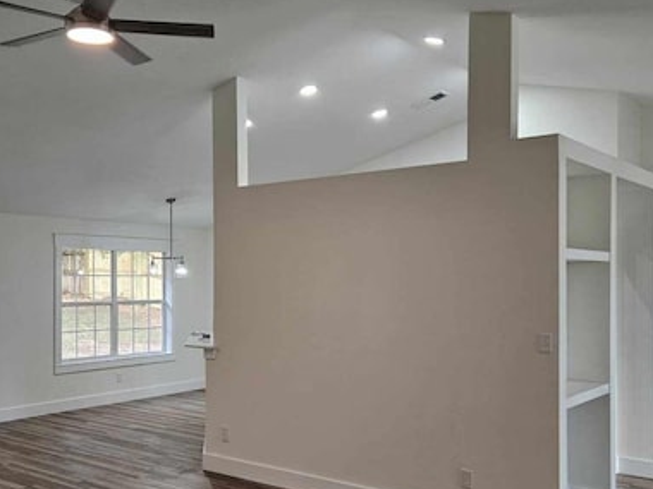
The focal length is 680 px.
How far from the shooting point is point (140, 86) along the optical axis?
5403mm

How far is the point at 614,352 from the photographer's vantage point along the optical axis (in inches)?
188

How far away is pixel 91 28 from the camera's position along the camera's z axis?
3.07 metres

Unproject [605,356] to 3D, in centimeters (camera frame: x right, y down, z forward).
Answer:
(193, 78, 480)

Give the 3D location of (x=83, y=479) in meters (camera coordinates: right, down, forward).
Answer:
(-1.98, 1.91, 5.39)

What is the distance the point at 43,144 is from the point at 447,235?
385cm

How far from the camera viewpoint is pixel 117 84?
208 inches

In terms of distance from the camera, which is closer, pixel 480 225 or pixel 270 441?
pixel 480 225

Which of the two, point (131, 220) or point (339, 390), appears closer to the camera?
point (339, 390)

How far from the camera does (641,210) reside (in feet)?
18.6

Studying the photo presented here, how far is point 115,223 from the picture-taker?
907cm

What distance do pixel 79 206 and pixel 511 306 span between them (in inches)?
226

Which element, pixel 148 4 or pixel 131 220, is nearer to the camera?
pixel 148 4

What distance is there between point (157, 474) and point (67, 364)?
11.3ft

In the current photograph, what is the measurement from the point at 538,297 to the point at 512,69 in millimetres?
1435

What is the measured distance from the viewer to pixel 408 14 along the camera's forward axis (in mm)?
4638

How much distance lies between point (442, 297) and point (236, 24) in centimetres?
232

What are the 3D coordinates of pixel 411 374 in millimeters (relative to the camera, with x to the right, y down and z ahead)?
(574, 890, 4629)

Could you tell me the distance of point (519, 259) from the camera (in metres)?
4.22

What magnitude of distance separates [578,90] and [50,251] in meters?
6.18

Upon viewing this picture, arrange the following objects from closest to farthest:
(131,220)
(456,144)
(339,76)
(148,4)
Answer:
1. (148,4)
2. (339,76)
3. (456,144)
4. (131,220)

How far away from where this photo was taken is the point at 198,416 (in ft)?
26.4

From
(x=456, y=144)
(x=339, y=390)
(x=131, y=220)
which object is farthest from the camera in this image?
(x=131, y=220)
